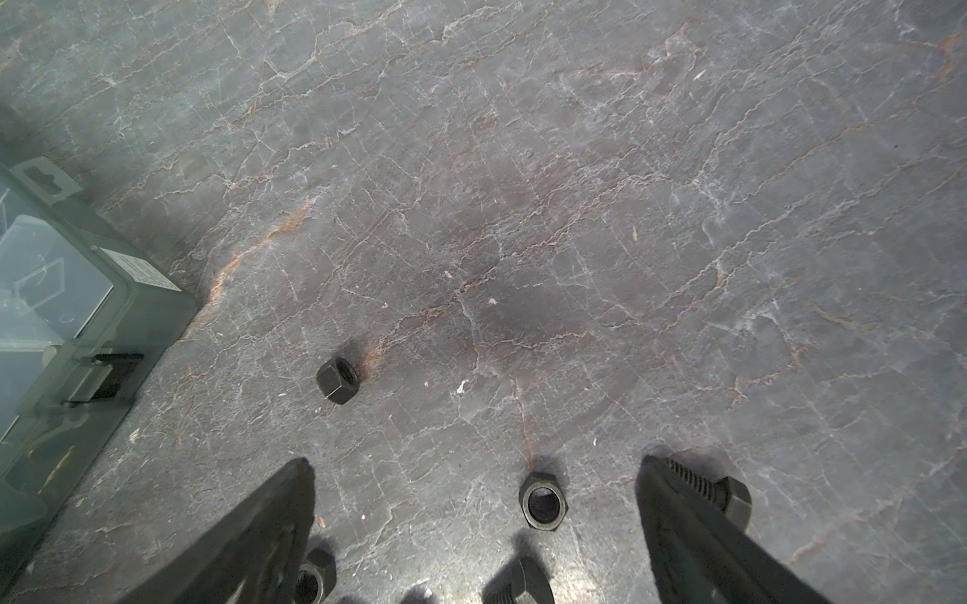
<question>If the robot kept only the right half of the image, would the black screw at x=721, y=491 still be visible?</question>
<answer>yes</answer>
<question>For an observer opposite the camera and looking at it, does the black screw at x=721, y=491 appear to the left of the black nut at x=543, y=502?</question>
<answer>yes</answer>
